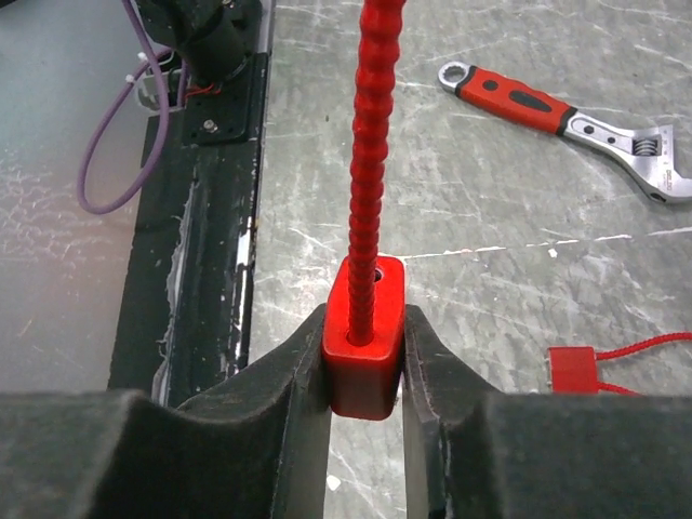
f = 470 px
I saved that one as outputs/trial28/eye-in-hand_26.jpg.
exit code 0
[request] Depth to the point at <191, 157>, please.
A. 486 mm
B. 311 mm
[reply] A
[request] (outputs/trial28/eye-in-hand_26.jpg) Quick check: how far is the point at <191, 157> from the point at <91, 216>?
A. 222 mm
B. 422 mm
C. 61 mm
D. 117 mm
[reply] D
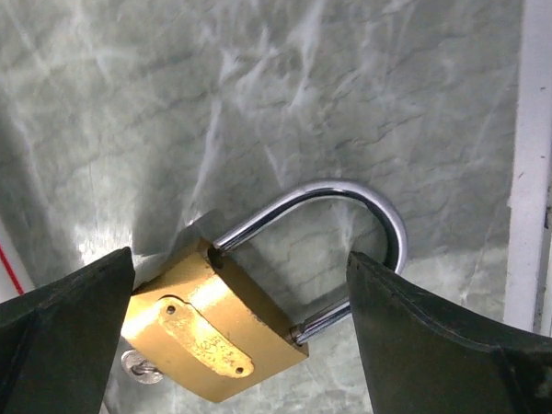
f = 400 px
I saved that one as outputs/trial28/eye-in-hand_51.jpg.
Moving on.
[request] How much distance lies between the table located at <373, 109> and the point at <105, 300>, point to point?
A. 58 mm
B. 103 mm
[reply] B
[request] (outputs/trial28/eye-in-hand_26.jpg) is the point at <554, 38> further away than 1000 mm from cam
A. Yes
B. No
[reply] B
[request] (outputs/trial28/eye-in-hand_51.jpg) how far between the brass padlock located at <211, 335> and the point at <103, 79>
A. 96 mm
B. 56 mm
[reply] A
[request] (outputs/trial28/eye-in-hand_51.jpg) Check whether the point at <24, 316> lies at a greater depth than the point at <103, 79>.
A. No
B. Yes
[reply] A
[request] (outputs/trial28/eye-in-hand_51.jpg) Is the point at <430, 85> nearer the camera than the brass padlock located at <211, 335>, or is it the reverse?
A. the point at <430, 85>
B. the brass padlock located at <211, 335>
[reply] A
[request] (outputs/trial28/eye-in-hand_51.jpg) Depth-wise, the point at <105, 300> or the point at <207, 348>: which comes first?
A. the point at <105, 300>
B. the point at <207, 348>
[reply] A
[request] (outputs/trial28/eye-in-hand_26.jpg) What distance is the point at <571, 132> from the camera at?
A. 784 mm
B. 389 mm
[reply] B
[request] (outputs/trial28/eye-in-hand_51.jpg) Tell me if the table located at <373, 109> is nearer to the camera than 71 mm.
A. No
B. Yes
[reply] A
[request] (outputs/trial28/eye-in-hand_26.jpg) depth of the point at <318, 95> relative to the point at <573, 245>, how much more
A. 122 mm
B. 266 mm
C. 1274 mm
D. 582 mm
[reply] A
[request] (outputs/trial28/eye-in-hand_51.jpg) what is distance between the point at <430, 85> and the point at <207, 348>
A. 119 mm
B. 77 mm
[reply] A
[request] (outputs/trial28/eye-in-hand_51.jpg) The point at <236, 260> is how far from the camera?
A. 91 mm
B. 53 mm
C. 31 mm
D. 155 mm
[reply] D
